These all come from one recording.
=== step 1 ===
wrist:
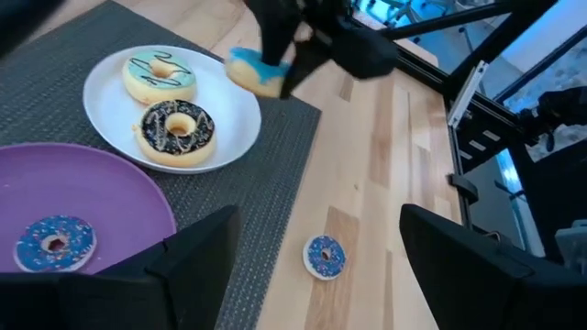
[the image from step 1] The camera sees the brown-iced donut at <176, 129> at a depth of 0.326 meters.
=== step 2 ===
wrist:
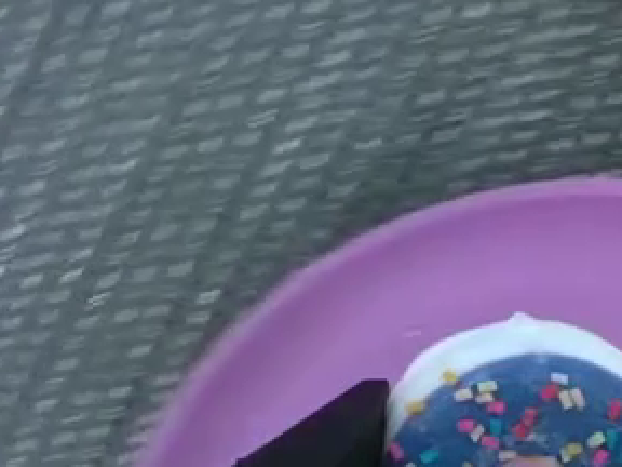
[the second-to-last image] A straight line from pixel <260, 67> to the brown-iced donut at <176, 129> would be 0.116 meters long.
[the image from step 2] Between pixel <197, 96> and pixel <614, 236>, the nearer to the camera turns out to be pixel <614, 236>.
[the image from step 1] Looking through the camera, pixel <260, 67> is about 0.303 meters away.
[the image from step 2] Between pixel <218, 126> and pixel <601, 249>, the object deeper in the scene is pixel <218, 126>.
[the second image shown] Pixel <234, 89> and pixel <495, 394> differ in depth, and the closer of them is pixel <495, 394>.
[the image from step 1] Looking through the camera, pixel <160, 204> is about 0.276 meters away.
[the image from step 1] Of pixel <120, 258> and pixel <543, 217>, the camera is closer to pixel <120, 258>.
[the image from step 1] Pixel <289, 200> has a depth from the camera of 0.367 meters.
